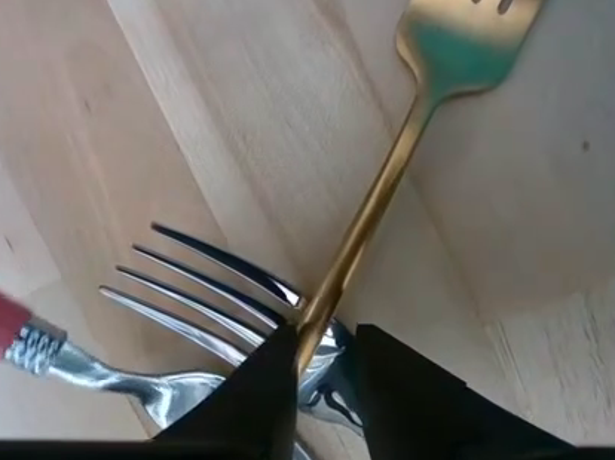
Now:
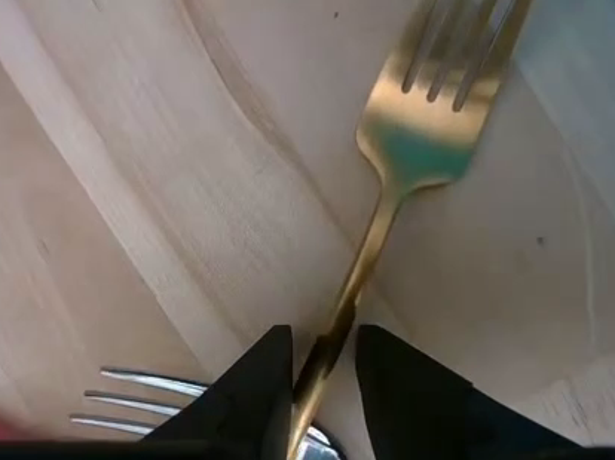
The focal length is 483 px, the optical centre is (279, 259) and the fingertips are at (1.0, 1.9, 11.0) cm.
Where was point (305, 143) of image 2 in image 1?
[355, 23]
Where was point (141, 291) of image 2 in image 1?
[175, 155]
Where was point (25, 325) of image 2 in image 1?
[59, 179]
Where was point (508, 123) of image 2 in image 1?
[566, 10]
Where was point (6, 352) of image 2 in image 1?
[39, 206]
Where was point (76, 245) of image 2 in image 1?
[119, 104]
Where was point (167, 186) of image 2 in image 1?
[214, 51]
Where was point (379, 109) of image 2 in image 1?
[421, 8]
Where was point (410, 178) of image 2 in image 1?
[446, 84]
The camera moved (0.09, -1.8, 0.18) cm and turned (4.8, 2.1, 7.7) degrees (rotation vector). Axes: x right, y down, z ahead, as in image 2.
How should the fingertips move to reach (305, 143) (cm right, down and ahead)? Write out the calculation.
In image 1: (355, 23)
Lens distortion: small
Corrected for the turn = (355, 23) rotated by (-4.8, -2.1, -7.7) degrees = (306, 66)
Shift in y = 66 - 143 = -77 px
Pixels from centre = 66 - 259 = -193 px
Depth = (focal length * move down - pixels from centre * move ahead) / shift = (483 * (-1.8) - (-193) * 0.18) / (-77) = (-869.4 - (-34.74)) / (-77) = -834.66 / (-77) = 10.8 cm
Right of the camera = (x - centre x) * depth / focal length = (305 - 279) * 10.8 / 483 = 0.6 cm
Down from the camera = (y - centre y) * depth / focal length = (143 - 259) * 10.8 / 483 = -2.6 cm
From the fingertips = (right, down, depth) - fingertips = (0.6, -2.6, 10.8) - (1.0, 1.9, 11.0) = (-0.4, -4.5, -0.2) cm
Would the fingertips close on that exact spot? no
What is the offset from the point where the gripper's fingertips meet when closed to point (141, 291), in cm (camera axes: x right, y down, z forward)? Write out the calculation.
In image 1: (175, 155)
Lens distortion: small
Corrected for the turn = (175, 155) rotated by (-4.8, -2.1, -7.7) degrees = (148, 212)
Shift in y = 212 - 291 = -79 px
Pixels from centre = 212 - 259 = -47 px
Depth = (focal length * move down - pixels from centre * move ahead) / shift = (483 * (-1.8) - (-47) * 0.18) / (-79) = (-869.4 - (-8.46)) / (-79) = -860.94 / (-79) = 10.9 cm
Right of the camera = (x - centre x) * depth / focal length = (141 - 279) * 10.9 / 483 = -3.1 cm
Down from the camera = (y - centre y) * depth / focal length = (291 - 259) * 10.9 / 483 = 0.7 cm
From the fingertips = (right, down, depth) - fingertips = (-3.1, 0.7, 10.9) - (1.0, 1.9, 11.0) = (-4.1, -1.2, -0.1) cm
Would the fingertips close on that exact spot? maybe
